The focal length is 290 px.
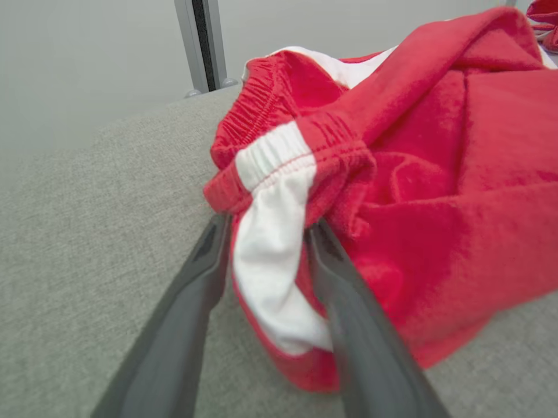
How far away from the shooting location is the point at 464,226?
3.55 inches

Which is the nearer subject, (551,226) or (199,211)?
(551,226)

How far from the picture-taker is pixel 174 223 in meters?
0.144

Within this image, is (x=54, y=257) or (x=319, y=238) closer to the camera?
(x=319, y=238)

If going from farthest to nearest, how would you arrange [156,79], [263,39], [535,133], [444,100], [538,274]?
[263,39]
[156,79]
[444,100]
[535,133]
[538,274]

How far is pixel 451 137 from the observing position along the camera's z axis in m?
0.127

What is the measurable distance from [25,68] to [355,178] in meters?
0.558

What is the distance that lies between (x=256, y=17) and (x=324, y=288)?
0.616 m

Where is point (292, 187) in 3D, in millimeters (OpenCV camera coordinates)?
(4, -7, 86)

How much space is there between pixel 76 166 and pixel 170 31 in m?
0.404

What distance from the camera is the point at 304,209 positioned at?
88 mm

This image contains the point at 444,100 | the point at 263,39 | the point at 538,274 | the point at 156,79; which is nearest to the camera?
the point at 538,274

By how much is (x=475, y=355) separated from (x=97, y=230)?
177mm

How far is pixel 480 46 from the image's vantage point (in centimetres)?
16.0

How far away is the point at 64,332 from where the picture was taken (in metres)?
0.105

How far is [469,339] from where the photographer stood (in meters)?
0.098

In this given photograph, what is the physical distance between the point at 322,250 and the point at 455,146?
8.4 centimetres

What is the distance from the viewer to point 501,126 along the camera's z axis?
11.7 centimetres

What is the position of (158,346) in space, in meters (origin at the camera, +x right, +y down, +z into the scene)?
(-0.026, 0.030, 0.059)

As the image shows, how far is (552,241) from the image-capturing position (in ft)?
0.280

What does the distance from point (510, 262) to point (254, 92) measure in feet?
0.493

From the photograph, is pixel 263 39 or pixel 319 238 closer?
pixel 319 238

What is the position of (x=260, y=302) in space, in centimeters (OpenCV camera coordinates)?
(-0.5, 2.6, 7.8)
